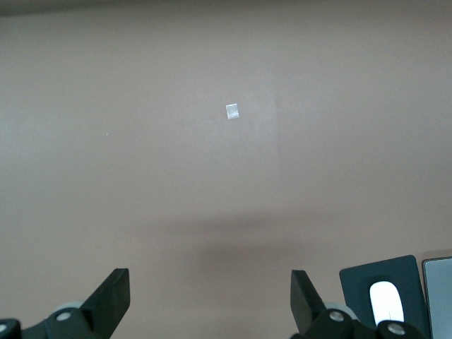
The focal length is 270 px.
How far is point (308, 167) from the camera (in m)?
0.57
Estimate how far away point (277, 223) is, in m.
0.58
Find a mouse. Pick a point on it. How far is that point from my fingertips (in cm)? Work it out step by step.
Where the fingertips would meet: pixel (211, 276), depth ≈ 16.4 cm
Mouse: pixel (385, 300), depth ≈ 56.1 cm
Forward = object depth - fingertip depth = 56.1 - 16.4 = 39.7 cm
Right of the fingertips ≈ 33.5 cm
Down from the fingertips ≈ 20.2 cm
Total distance = sqrt(forward^2 + right^2 + down^2) = sqrt(39.7^2 + 33.5^2 + 20.2^2) = 55.7 cm
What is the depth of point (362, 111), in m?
0.56
